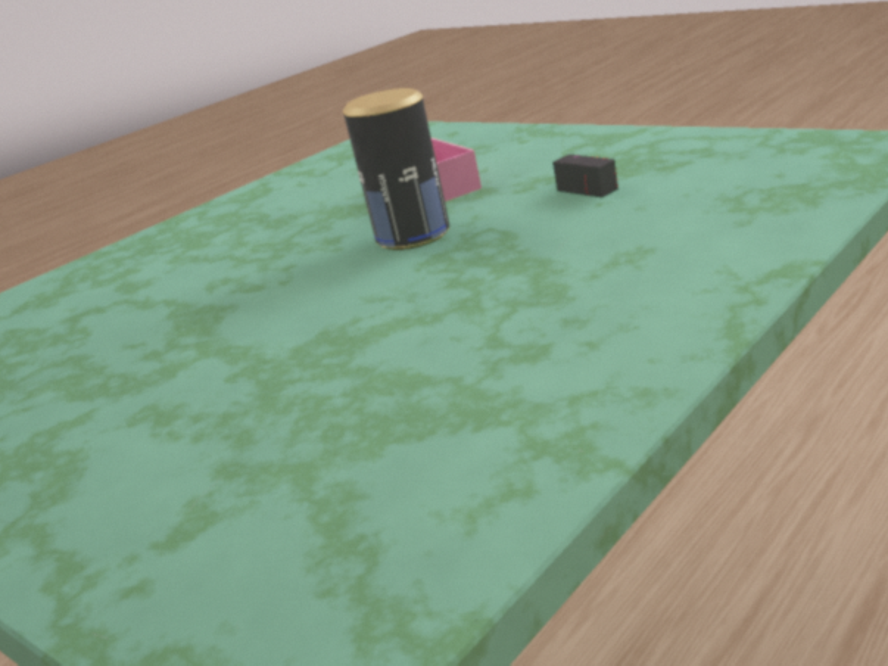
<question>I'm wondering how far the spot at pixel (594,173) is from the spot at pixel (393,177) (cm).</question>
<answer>~17.6 cm</answer>
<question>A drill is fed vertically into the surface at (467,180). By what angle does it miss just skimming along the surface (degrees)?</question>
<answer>~0°</answer>
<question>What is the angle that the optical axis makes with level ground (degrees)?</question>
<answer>~25°</answer>
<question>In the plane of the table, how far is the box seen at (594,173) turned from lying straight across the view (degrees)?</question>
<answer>~49°</answer>
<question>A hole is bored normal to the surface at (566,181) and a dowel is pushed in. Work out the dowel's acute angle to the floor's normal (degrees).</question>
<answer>~90°</answer>
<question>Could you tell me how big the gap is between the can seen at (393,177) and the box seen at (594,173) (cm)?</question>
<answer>~10.7 cm</answer>
